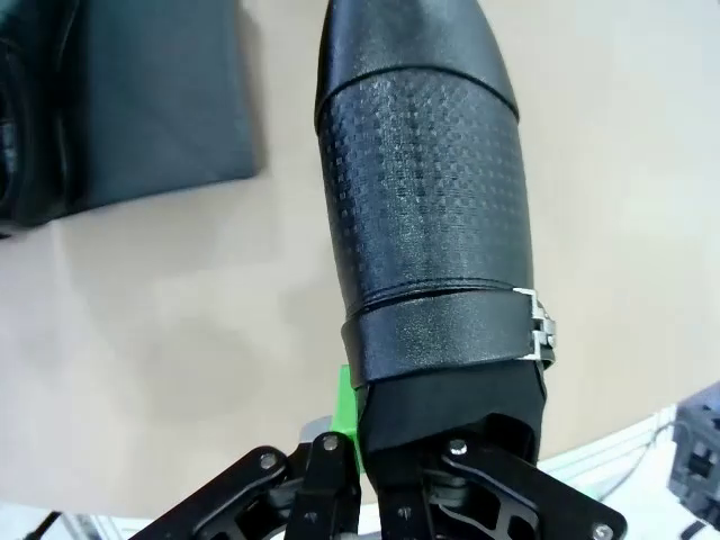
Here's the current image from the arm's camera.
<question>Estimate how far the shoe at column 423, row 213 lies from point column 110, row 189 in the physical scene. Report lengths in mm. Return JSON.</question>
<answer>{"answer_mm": 253}</answer>
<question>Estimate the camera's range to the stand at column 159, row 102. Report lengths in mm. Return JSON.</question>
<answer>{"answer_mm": 241}</answer>
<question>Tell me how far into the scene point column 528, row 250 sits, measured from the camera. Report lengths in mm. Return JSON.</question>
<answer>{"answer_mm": 126}</answer>
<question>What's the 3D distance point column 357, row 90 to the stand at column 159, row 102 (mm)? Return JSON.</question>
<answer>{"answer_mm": 194}</answer>
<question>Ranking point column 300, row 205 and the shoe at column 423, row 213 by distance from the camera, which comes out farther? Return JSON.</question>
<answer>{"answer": "point column 300, row 205"}</answer>
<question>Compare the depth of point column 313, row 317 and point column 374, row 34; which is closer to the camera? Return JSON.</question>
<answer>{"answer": "point column 374, row 34"}</answer>
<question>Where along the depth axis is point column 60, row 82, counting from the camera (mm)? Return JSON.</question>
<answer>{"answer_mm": 205}</answer>
